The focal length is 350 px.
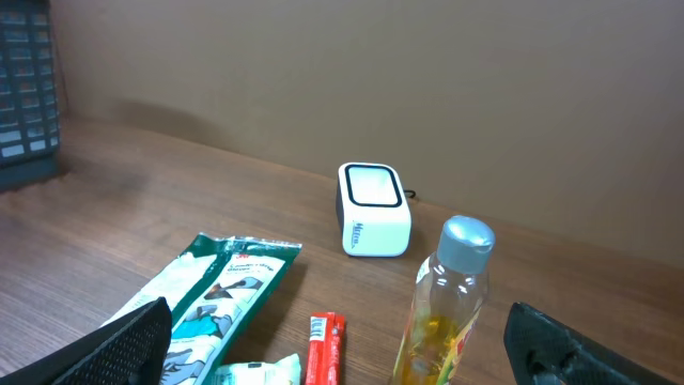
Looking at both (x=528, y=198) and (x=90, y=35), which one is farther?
(x=90, y=35)

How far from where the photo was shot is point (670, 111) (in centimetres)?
45.9

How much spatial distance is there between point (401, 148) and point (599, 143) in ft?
0.962

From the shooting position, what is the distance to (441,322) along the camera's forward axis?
21.1 cm

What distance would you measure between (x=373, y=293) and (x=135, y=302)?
0.241 metres

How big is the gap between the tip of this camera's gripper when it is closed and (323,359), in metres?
0.224

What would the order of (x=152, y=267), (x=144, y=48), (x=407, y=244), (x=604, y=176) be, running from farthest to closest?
(x=144, y=48) > (x=604, y=176) > (x=407, y=244) > (x=152, y=267)

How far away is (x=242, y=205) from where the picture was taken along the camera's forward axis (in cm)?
54.2

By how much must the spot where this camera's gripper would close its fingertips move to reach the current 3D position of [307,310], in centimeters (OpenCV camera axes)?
(-3.2, 8.8, 26.2)

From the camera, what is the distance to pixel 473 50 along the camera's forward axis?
519 millimetres

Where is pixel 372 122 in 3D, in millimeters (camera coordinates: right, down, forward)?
(61, -124, 620)

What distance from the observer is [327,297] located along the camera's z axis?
14.84 inches

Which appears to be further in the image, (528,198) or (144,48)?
(144,48)

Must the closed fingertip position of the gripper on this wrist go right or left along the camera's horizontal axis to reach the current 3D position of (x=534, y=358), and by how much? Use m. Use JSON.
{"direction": "right", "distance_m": 0.047}

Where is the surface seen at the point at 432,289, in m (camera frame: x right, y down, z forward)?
(0.058, 0.060, 0.214)

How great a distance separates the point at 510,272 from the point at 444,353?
0.288m

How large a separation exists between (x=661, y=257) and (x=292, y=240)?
0.561 metres

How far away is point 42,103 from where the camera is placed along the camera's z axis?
522mm

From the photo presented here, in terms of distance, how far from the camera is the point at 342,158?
668 mm

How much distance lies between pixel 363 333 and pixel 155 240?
0.285 m

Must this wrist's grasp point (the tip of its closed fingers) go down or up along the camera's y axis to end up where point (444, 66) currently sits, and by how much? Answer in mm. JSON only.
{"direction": "up", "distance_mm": 231}

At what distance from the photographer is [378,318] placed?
0.357m

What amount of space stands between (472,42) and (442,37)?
0.045m

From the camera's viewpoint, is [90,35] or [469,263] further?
[90,35]

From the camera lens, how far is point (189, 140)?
0.797 metres

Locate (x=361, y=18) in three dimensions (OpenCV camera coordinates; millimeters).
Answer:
(38, -282, 563)

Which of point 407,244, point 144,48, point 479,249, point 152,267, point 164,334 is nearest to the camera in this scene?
point 164,334
